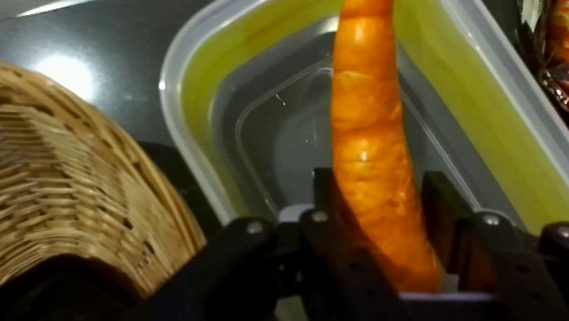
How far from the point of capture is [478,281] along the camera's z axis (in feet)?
0.367

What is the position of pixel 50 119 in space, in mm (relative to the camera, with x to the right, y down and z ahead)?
(-76, -13, 145)

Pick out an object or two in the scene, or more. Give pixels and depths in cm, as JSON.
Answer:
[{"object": "spoon", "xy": [58, 315], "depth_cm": 17.9}, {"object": "plastic tub", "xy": [494, 142], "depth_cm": 18.0}]

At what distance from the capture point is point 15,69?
13.7cm

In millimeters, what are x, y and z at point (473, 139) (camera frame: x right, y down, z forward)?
(86, -10, 196)

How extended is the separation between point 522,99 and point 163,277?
15.7 centimetres

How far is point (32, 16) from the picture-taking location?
213mm

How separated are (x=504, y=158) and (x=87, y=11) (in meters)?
0.203

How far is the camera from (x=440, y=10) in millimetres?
164

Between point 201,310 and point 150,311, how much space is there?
0.034ft

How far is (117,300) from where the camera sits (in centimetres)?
18.1

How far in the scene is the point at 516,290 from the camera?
88 millimetres

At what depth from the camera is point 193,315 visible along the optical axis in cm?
8.9

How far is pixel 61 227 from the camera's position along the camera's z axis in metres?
0.197

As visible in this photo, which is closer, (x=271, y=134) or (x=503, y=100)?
(x=503, y=100)

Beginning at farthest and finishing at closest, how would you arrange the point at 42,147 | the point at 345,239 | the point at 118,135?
the point at 42,147
the point at 118,135
the point at 345,239

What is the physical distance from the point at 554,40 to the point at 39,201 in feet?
0.753

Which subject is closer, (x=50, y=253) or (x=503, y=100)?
(x=503, y=100)
